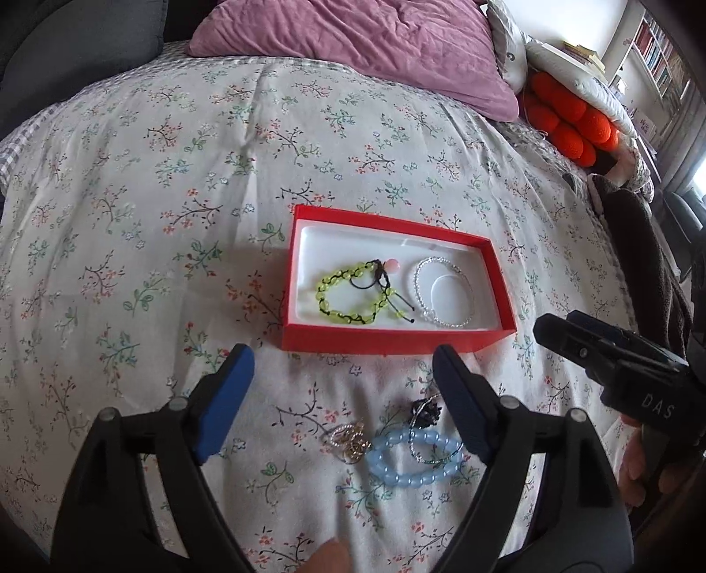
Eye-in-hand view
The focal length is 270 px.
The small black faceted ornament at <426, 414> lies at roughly eighteen centimetres from the camera.
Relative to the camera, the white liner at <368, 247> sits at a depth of twenty-one centimetres.
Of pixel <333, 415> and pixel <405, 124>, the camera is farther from pixel <405, 124>.
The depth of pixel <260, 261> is twenty-two centimetres.
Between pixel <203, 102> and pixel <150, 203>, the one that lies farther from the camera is pixel <203, 102>.
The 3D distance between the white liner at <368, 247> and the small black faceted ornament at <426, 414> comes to fourteen centimetres.
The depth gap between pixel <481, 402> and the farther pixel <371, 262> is thirteen centimetres.
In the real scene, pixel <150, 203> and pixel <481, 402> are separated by twenty-nine centimetres, point to point.
